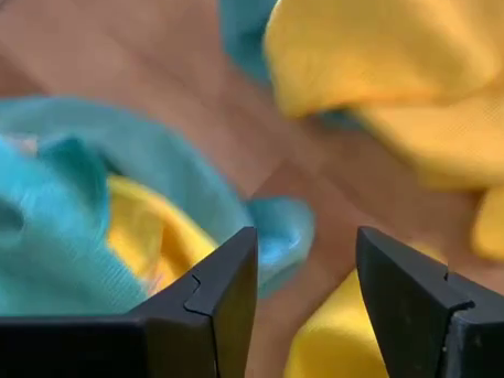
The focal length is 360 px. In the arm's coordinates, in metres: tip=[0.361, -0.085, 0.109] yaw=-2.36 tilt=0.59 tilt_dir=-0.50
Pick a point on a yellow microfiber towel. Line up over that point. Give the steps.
Yellow microfiber towel: pixel (411, 52)
Going straight down, the gripper lands at: (331, 247)
Error right in the image ≈ 0.048 m
Error up in the image ≈ 0.101 m
Image right, in the arm's axes = (cos(yaw), sin(yaw)) = (cos(-2.36), sin(-2.36)) = (-0.710, -0.704)
Image up, in the arm's axes = (-sin(yaw), cos(yaw)) = (0.704, -0.710)
Move = error right × image right + error up × image up = 0.048 × (-0.710, -0.704) + 0.101 × (0.704, -0.710) = (0.037, -0.106) m
Goal = tip + move = (0.361, -0.085) + (0.037, -0.106) = (0.398, -0.191) m
Distance to move = √(0.037² + (-0.106)²) = 0.112 m
Lined up before the move (within 0.02 m)? 0.112 ≥ 0.02, so no
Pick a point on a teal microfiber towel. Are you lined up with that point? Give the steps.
Teal microfiber towel: pixel (145, 152)
Going straight down, the gripper lands at: (331, 247)
Error right in the image ≈ -0.114 m
Error up in the image ≈ 0.058 m
Image right, in the arm's axes = (cos(yaw), sin(yaw)) = (cos(-2.36), sin(-2.36)) = (-0.710, -0.704)
Image up, in the arm's axes = (-sin(yaw), cos(yaw)) = (0.704, -0.710)
Move = error right × image right + error up × image up = -0.114 × (-0.710, -0.704) + 0.058 × (0.704, -0.710) = (0.122, 0.039) m
Goal = tip + move = (0.361, -0.085) + (0.122, 0.039) = (0.483, -0.046) m
Distance to move = √(0.122² + 0.039²) = 0.128 m
Lined up (within 0.02 m)? 0.128 ≥ 0.02, so no
